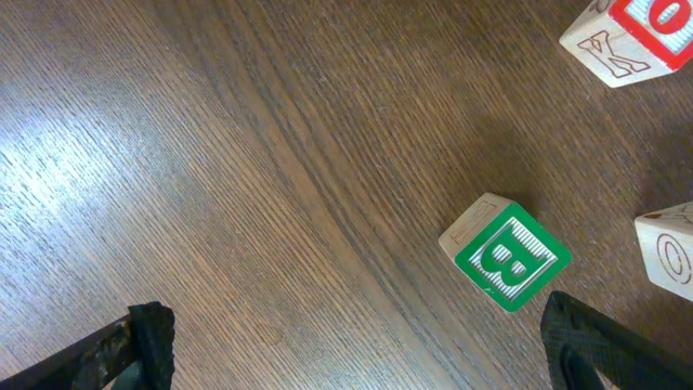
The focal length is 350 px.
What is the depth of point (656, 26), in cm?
11.2
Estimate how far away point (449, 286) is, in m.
0.159
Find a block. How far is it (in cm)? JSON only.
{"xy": [499, 245], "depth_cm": 12.4}
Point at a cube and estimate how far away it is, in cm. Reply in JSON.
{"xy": [663, 226], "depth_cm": 13.3}
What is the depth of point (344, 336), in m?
0.165
